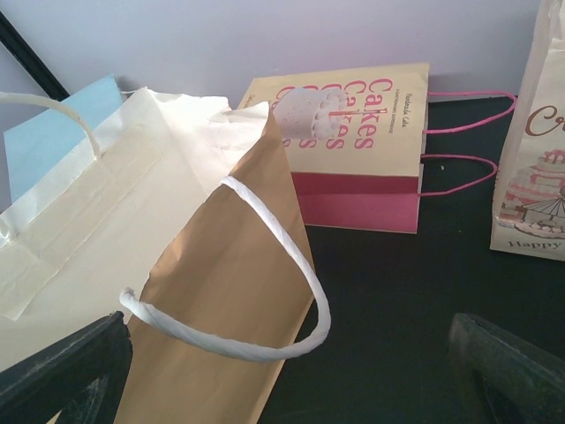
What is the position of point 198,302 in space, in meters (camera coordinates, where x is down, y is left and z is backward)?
(0.050, 0.045, -0.194)

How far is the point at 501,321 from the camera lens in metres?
0.34

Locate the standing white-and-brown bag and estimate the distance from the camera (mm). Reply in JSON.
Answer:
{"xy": [221, 300], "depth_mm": 218}

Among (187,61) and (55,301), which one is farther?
(187,61)

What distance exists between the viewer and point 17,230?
0.20 m

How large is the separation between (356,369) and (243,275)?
19.5 centimetres

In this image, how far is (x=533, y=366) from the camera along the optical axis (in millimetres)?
64

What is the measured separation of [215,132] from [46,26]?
0.70m

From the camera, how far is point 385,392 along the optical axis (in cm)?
33.2

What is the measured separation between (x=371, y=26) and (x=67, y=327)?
558 millimetres

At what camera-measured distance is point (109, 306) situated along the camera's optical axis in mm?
278

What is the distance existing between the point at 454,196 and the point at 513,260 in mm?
108

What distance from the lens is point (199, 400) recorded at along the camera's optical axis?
22.8 centimetres

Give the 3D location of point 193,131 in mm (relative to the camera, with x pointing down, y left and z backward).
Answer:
(-64, 67, -270)

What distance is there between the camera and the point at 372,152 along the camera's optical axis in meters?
0.39

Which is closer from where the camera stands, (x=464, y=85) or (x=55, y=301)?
(x=55, y=301)

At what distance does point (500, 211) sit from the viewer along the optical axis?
1.119ft

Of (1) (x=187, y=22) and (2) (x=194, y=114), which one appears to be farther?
(1) (x=187, y=22)
